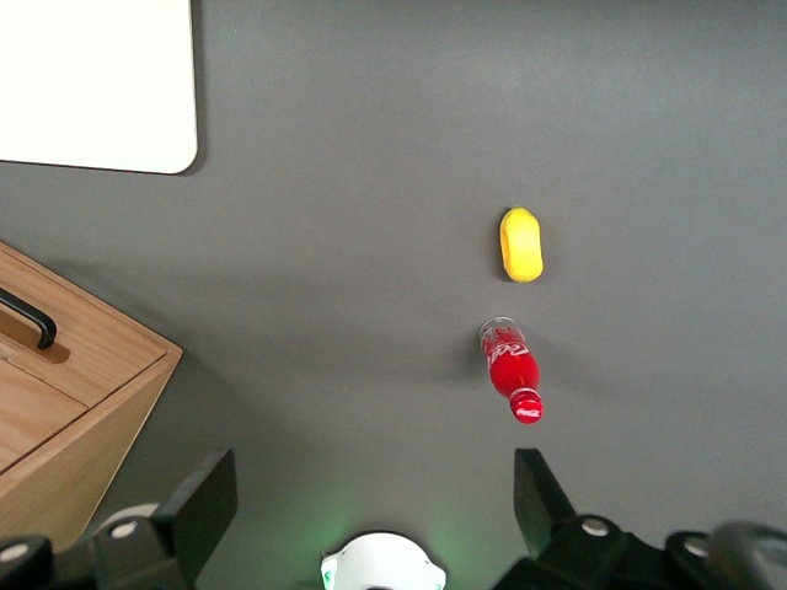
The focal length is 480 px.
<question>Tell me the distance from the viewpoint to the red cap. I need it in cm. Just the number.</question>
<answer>43.1</answer>
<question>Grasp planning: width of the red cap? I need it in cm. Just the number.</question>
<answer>2.9</answer>
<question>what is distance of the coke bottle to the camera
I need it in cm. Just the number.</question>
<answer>48.3</answer>
